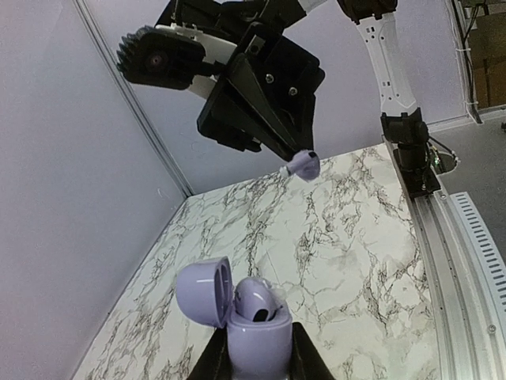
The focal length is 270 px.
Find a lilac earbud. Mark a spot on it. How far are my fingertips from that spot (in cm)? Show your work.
Where the fingertips would meet: at (260, 334), depth: about 9.3 cm
Lilac earbud: at (255, 302), depth: about 7.9 cm
Ahead = object depth - fingertip depth = 7.9 - 9.3 = -1.4 cm
Right of the fingertips: about -0.2 cm
Down from the fingertips: about -1.9 cm
Total distance = sqrt(ahead^2 + right^2 + down^2) = sqrt((-1.4)^2 + (-0.2)^2 + (-1.9)^2) = 2.4 cm
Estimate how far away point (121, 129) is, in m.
0.796
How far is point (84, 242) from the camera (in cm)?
60.5
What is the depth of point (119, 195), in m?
0.747
